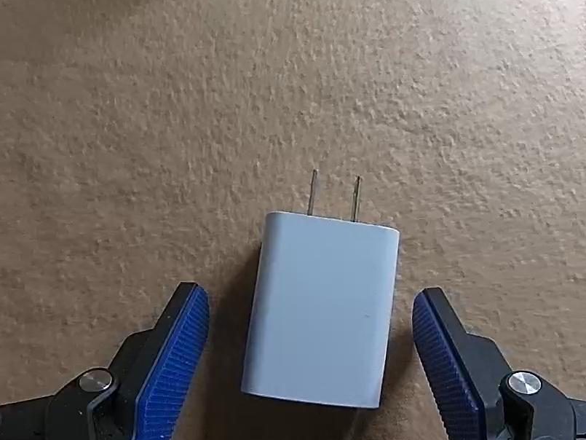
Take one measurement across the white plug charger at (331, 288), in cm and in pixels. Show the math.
Real span ≈ 3.4 cm
Edges: (258, 279), (393, 297)
Span in the image = √((393 − 258)² + (297 − 279)²) = 136 px
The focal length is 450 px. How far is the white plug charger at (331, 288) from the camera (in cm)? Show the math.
Distance from the camera = focal length × real span ÷ span in the image = 450 × 3.4 ÷ 136 = 11.2 cm
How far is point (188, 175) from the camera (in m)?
0.14
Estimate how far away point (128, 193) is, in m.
0.13
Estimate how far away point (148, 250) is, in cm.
12.8
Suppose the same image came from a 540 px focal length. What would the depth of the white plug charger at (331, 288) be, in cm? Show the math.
Distance from the camera = focal length × real span ÷ span in the image = 540 × 3.4 ÷ 136 = 13.5 cm
